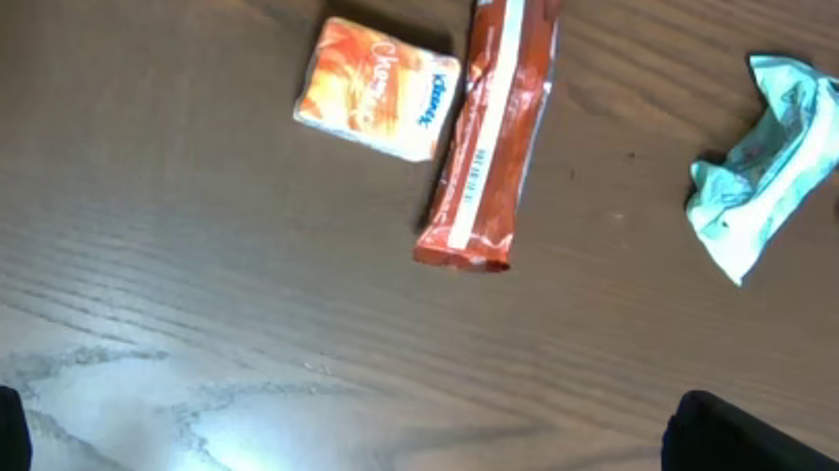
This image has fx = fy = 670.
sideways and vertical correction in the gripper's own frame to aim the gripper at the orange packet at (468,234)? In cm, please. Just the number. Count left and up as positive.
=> [-6.5, -10.1]
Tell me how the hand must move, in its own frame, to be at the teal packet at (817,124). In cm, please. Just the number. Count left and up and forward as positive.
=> [-26.9, -6.0, 28.5]
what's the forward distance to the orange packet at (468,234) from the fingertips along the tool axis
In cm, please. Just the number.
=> 23.3
